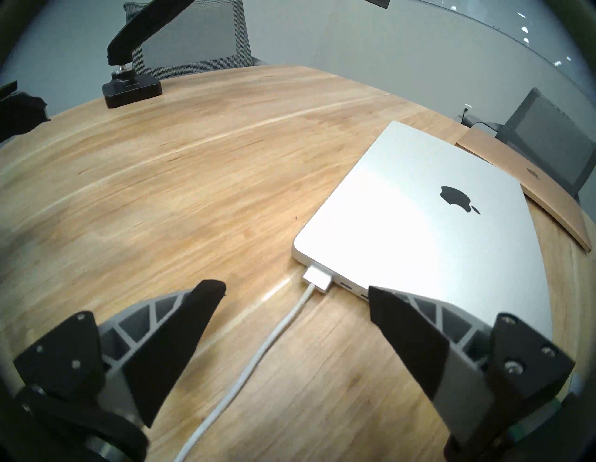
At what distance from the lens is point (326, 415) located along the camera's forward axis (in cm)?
10.4

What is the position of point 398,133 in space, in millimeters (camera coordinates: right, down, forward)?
(150, -134, 311)

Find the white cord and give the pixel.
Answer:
(274, 332)

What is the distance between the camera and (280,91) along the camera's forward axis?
16.85 inches

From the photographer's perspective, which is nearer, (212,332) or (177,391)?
(177,391)

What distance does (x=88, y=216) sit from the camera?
0.551ft

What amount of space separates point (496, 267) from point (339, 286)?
13.7 cm

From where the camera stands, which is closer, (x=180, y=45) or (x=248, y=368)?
(x=248, y=368)

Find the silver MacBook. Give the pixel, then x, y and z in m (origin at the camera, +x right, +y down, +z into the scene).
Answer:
[419, 241], at (0.098, 0.012, 0.172)

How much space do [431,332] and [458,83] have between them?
238.9cm

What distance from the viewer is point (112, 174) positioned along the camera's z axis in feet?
0.680

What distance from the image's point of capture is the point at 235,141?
27.3 cm

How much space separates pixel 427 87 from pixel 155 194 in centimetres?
239.9

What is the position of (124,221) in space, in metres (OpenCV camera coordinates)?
(-0.139, -0.004, 0.170)

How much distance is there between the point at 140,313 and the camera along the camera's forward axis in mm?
72

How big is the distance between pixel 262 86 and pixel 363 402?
51.2 cm

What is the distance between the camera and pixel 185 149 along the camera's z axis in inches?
9.81

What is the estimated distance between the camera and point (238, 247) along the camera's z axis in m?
0.167
